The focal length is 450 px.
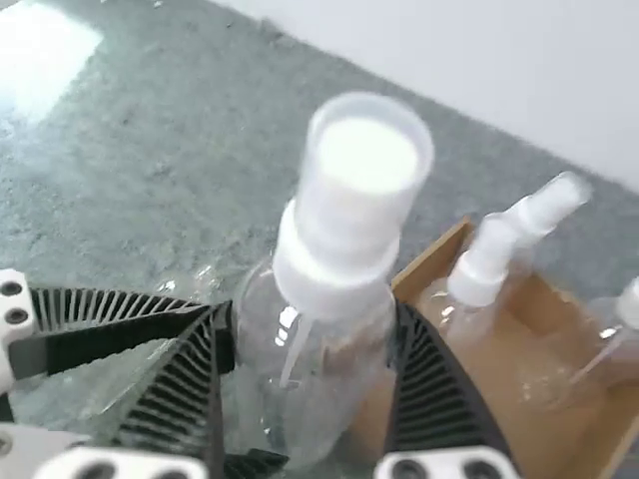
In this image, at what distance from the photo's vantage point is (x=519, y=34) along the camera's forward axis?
41.8cm

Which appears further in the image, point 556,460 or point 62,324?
point 556,460

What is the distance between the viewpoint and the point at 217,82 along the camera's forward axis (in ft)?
1.63

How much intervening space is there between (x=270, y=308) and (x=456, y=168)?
1.308 ft

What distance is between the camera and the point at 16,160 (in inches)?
16.88

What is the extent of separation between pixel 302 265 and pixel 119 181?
14.81 inches

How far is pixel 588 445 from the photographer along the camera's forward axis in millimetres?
326

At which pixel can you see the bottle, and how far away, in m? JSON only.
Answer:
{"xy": [319, 344], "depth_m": 0.114}

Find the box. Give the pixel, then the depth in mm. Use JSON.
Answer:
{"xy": [539, 323], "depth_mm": 383}

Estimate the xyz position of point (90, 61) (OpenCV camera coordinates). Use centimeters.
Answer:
(-26.9, -20.2, 51.0)

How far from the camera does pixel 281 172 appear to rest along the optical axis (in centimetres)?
43.6

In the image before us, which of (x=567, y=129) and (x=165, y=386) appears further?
(x=567, y=129)

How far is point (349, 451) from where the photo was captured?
0.31m

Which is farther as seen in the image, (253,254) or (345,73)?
(345,73)

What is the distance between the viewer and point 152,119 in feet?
1.51

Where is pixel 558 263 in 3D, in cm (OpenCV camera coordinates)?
(21.7, 2.2, 42.6)

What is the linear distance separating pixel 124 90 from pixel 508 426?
1.595 ft

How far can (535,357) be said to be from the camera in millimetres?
375

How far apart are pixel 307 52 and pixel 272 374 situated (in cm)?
49.8
